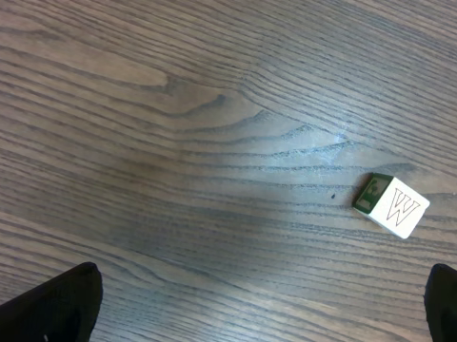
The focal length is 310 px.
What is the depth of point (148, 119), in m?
0.207
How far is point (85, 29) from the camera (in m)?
0.200
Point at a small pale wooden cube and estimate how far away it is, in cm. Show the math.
Location: (392, 204)
Edges: (366, 187), (418, 222)
Span in the image = √((418 − 366)² + (222 − 187)²) = 63 px
True span ≈ 3.9 cm
Distance = focal length × true span ÷ span in the image = 310 × 3.9 ÷ 63 = 19.2 cm
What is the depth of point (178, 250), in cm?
21.4
